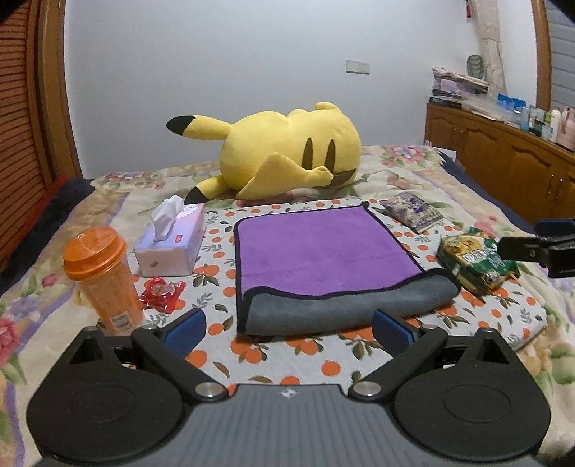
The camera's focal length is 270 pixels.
measured depth of point (326, 210) (cm): 58.7
range to the orange-print cloth located at (313, 355) (cm): 28.8
excess range of point (176, 66) relative to point (157, 239) (cm): 88.4
range to point (89, 127) (cm): 131.3
